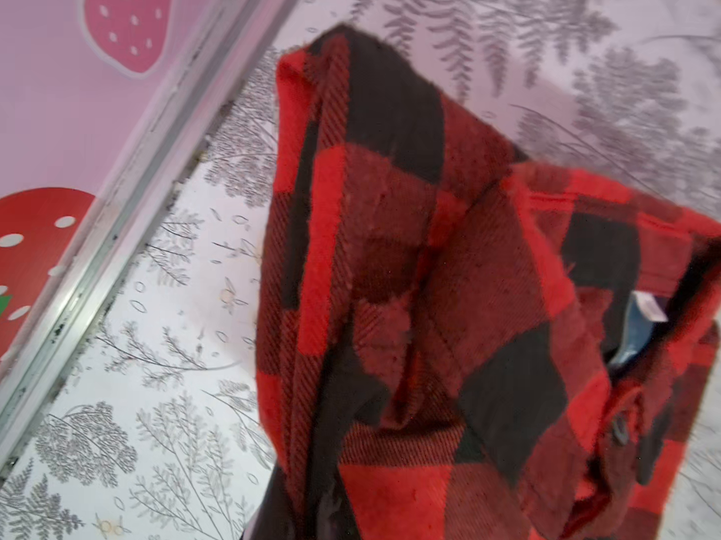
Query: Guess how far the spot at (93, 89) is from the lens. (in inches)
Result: 6.6
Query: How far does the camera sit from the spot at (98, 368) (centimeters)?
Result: 18.4
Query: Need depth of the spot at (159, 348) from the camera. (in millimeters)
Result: 187
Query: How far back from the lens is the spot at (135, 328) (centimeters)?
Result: 18.5
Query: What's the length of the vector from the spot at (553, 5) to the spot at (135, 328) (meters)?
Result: 0.288
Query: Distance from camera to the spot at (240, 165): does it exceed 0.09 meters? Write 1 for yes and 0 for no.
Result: 1
